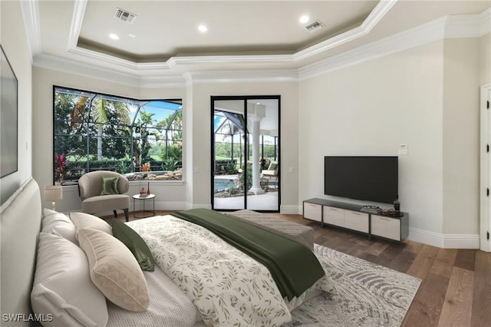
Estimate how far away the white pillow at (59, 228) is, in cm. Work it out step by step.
Opposite edges: (44, 208), (77, 245)
True span ≈ 36.6 cm
Apparent span = √((77 − 44)² + (245 − 208)²) = 50 px
Focal length ≈ 240 px
Depth = focal length × true span / apparent span = 240 × 36.6 / 50 = 175.7 cm
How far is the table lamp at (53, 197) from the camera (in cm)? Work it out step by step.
Opposite edges: (53, 185), (53, 210)
True span ≈ 35.1 cm
Apparent span = 210 − 185 = 25 px
Depth = focal length × true span / apparent span = 240 × 35.1 / 25 = 337.0 cm
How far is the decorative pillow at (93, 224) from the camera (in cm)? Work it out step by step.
Opposite edges: (69, 214), (112, 234)
True span ≈ 38.7 cm
Apparent span = √((112 − 69)² + (234 − 214)²) = 47 px
Depth = focal length × true span / apparent span = 240 × 38.7 / 47 = 197.6 cm
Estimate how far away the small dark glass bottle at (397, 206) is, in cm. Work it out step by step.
Opposite edges: (397, 195), (398, 215)
True span ≈ 29.0 cm
Apparent span = √((398 − 397)² + (215 − 195)²) = 20 px
Depth = focal length × true span / apparent span = 240 × 29.0 / 20 = 348.0 cm
